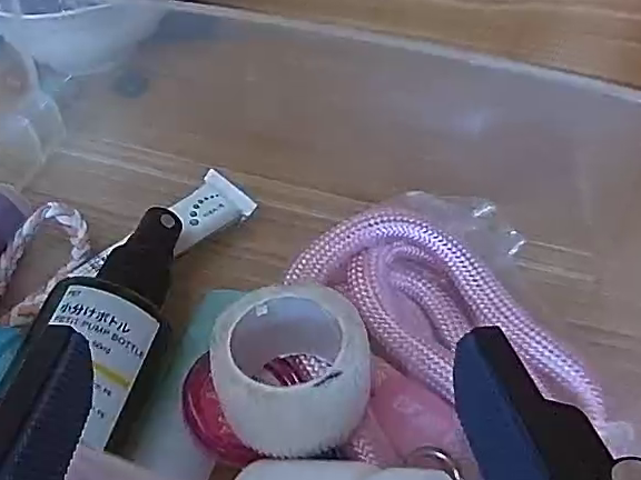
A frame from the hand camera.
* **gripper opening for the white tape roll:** 1.4 inches
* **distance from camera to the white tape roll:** 6.4 inches
